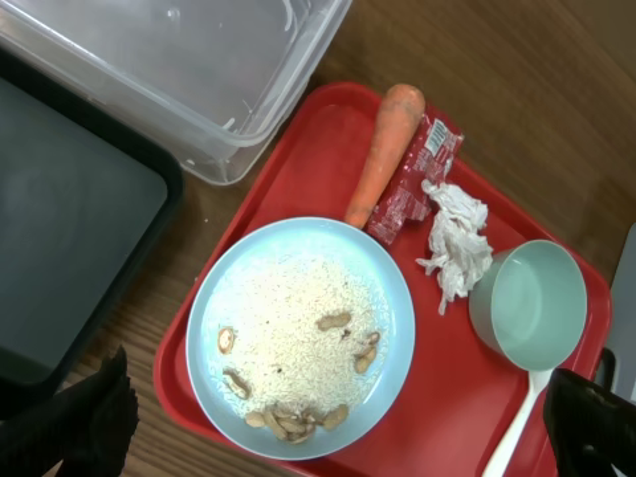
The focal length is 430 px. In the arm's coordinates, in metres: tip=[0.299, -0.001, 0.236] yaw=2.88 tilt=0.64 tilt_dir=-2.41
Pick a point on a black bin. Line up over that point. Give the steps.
Black bin: at (23, 252)
Going straight down, the gripper lands at: (214, 303)
Offset right in the image ≈ -0.123 m
Offset up in the image ≈ 0.034 m
Image right, in the arm's axes = (cos(yaw), sin(yaw)) = (cos(2.88), sin(2.88)) = (-0.966, 0.259)
Image up, in the arm's axes = (-sin(yaw), cos(yaw)) = (-0.259, -0.966)
Move = offset right × image right + offset up × image up = -0.123 × (-0.966, 0.259) + 0.034 × (-0.259, -0.966) = (0.110, -0.065) m
New position = tip + move = (0.299, -0.001) + (0.110, -0.065) = (0.409, -0.066) m
Length of the move = √(0.110² + (-0.065)²) = 0.128 m
Lined up before the move (within 0.02 m)? 0.128 ≥ 0.02, so no
